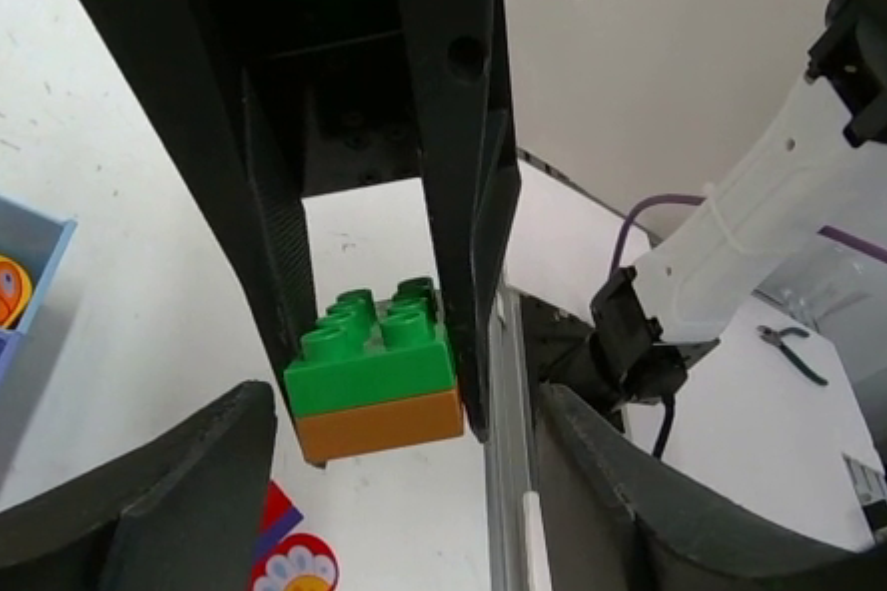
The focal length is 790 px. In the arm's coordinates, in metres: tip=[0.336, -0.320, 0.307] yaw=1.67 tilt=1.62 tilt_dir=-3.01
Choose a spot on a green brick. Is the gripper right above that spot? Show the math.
Green brick: at (370, 354)
Where the gripper would land: (400, 401)
Gap right in the picture ≈ -0.008 m
Gap up in the picture ≈ 0.006 m
Picture right, in the arm's axes = (cos(yaw), sin(yaw)) = (cos(1.67), sin(1.67)) = (-0.099, 0.995)
Picture up, in the arm's axes = (-sin(yaw), cos(yaw)) = (-0.995, -0.099)
Move = gap right × picture right + gap up × picture up = -0.008 × (-0.099, 0.995) + 0.006 × (-0.995, -0.099) = (-0.005, -0.009) m
Target = tip + move = (0.336, -0.320) + (-0.005, -0.009) = (0.331, -0.329) m
Distance to move = √((-0.005)² + (-0.009)²) = 0.010 m
Lined up (within 0.02 m)? 0.010 < 0.02, so yes
